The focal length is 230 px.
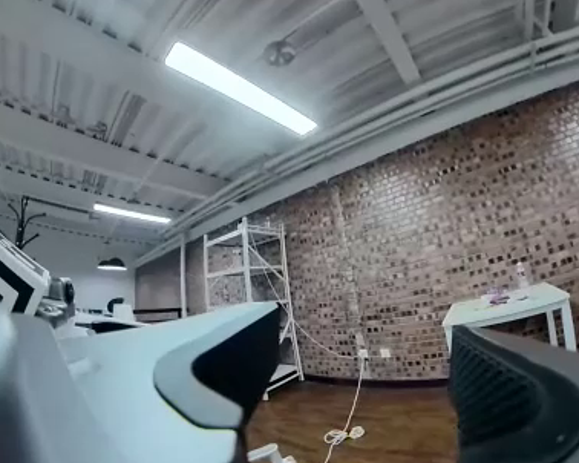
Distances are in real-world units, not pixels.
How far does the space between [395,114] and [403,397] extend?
101.65 inches

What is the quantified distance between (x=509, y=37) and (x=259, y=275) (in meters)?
4.115

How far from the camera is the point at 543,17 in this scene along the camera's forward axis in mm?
614

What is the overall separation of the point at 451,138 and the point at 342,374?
106.78 inches

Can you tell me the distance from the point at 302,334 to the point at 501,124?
10.260 ft

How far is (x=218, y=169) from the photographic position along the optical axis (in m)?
3.573

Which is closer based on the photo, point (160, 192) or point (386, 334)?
point (386, 334)

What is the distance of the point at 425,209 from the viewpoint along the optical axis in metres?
1.865

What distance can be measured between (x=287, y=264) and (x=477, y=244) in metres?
2.201

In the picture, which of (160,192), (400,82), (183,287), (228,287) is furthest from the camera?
(183,287)

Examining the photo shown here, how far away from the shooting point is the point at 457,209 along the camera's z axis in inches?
65.04

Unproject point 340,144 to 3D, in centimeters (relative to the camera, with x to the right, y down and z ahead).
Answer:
(51.8, -92.4, 232.0)

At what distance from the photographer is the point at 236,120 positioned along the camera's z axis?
2400 mm

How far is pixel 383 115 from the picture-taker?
6.339ft

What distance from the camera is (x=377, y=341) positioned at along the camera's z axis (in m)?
2.092

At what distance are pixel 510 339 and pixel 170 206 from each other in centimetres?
550.9

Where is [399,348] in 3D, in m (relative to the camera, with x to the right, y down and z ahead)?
(0.951, 1.143, 1.931)

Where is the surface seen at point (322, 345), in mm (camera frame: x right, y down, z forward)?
(316, 1300, 2552)

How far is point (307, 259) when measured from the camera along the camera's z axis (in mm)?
2818

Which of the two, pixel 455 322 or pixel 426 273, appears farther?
pixel 426 273

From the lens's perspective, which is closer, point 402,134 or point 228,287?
point 402,134

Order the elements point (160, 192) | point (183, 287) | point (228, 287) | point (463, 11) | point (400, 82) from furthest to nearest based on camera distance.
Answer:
point (183, 287) → point (160, 192) → point (228, 287) → point (400, 82) → point (463, 11)

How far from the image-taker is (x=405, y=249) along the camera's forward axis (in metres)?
1.980
